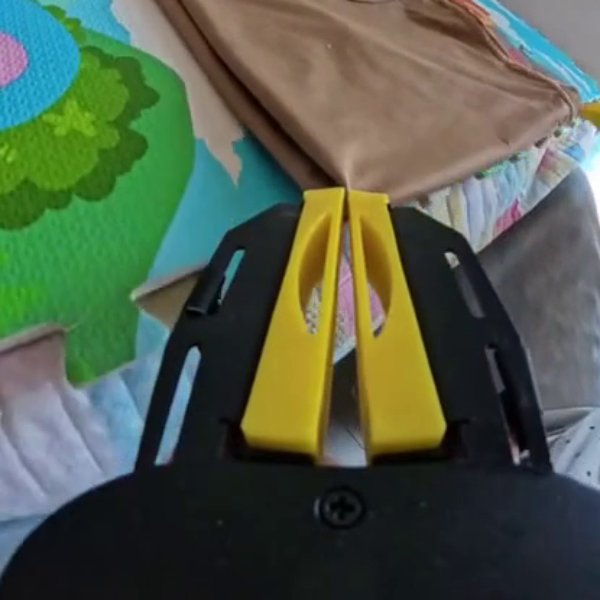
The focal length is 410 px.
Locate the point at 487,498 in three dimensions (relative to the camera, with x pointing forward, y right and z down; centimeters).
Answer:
(5.3, 2.5, 3.0)

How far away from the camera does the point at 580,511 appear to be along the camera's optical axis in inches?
1.93

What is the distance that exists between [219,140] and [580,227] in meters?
0.556

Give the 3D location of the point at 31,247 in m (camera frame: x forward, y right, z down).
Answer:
(0.191, -0.142, -0.019)

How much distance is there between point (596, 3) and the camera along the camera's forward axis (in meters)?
1.194

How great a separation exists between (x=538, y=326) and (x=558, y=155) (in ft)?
0.943

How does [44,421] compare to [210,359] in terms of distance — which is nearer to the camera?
[210,359]

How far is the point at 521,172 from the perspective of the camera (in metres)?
0.468

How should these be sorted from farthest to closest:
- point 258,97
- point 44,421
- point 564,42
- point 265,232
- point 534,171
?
point 564,42 > point 534,171 > point 258,97 > point 44,421 > point 265,232

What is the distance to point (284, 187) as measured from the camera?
0.894ft

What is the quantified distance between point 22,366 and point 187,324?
15.6 cm

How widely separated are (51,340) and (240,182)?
14.8cm

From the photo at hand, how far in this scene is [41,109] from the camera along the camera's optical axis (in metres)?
0.223

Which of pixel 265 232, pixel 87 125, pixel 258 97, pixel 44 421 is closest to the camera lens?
pixel 265 232

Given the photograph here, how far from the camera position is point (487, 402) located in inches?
2.69

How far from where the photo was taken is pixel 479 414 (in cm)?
6.8

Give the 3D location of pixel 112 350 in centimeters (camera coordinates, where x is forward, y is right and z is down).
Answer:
(19.2, -9.1, 2.8)

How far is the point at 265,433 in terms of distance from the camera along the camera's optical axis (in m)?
0.071

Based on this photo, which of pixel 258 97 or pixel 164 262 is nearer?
pixel 164 262

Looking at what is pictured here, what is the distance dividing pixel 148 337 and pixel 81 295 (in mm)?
40

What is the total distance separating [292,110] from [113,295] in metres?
0.173

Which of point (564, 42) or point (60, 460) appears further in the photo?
point (564, 42)

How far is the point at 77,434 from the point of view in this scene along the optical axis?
0.206 m
